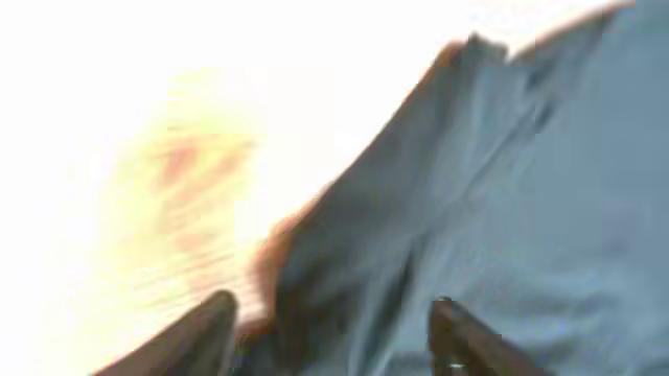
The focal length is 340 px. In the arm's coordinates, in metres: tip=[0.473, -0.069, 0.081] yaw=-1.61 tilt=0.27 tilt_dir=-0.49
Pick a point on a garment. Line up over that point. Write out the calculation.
Garment: pixel (496, 208)
Spot straight below the gripper: (315, 219)
Offset right in the picture ≈ 0.099 m
Offset up in the picture ≈ 0.004 m
Picture right, in the arm's axes = (cos(yaw), sin(yaw)) = (cos(-1.61), sin(-1.61)) = (-0.039, -0.999)
Picture up, in the arm's axes = (-sin(yaw), cos(yaw)) = (0.999, -0.039)
Move = offset right · picture right + offset up · picture up = 0.099 · (-0.039, -0.999) + 0.004 · (0.999, -0.039) = (0.000, -0.099) m
New position = tip + move = (0.473, -0.069) + (0.000, -0.099) = (0.473, -0.168) m
Length of the move = √(0.000² + (-0.099)²) = 0.099 m
Lined up before moving (within 0.02 m)? 0.099 ≥ 0.02, so no
